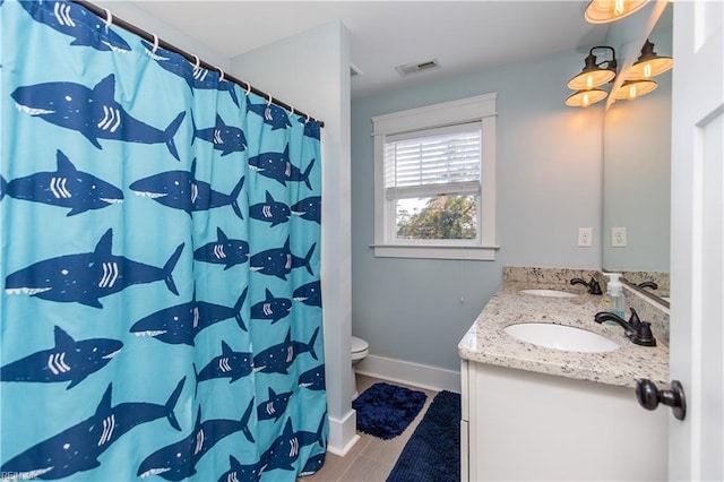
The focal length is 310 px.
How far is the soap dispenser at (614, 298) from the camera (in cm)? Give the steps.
Opposite edges: (614, 272), (616, 315)
Physical size ≈ 17.0 cm
Size in pixels = √((616 - 614)² + (315 - 272)²) = 43 px
Depth = focal length × physical size / size in pixels = 310 × 17.0 / 43 = 122.6 cm
